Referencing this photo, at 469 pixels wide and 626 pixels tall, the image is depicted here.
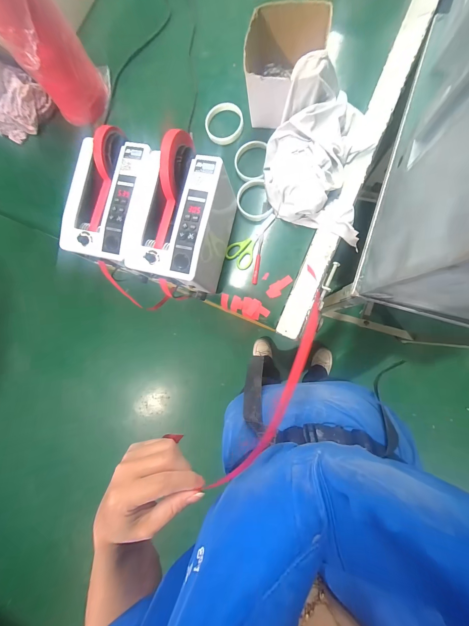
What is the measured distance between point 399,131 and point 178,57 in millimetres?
543

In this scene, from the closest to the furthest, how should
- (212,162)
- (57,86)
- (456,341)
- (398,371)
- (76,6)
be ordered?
(212,162) → (57,86) → (76,6) → (456,341) → (398,371)

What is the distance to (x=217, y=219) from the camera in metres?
0.522

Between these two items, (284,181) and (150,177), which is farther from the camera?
(284,181)

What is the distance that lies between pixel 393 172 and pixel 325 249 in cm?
18.9

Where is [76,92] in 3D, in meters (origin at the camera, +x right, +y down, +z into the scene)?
(-0.357, -0.497, 0.570)

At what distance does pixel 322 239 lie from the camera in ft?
1.682

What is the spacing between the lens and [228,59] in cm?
58.2

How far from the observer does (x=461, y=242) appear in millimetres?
247

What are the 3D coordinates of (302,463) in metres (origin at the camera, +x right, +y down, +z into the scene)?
(0.064, 0.142, 0.238)

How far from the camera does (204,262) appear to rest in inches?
21.11

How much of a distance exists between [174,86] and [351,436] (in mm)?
816

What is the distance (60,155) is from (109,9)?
38.4 cm

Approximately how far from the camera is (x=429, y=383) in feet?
3.868

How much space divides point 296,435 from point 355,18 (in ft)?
3.113

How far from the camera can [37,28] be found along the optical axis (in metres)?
0.457

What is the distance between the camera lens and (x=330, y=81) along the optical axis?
46.6 cm

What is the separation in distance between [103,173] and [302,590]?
0.586 m

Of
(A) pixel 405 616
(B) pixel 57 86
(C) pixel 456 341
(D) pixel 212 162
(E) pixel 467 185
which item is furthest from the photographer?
(C) pixel 456 341

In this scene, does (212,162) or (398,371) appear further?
(398,371)

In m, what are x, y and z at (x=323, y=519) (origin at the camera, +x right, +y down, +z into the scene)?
(0.066, 0.153, 0.188)

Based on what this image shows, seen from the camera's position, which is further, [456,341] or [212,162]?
[456,341]

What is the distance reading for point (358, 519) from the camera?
0.178m
